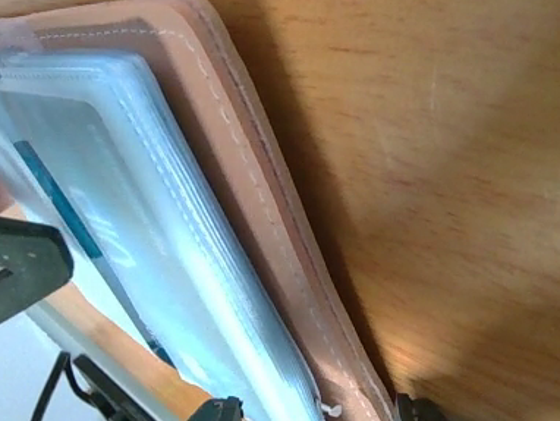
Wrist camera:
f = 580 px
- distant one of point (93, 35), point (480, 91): point (93, 35)
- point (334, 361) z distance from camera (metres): 0.09
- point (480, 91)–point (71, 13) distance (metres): 0.07
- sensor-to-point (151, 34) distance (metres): 0.07
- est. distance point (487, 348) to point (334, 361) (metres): 0.03
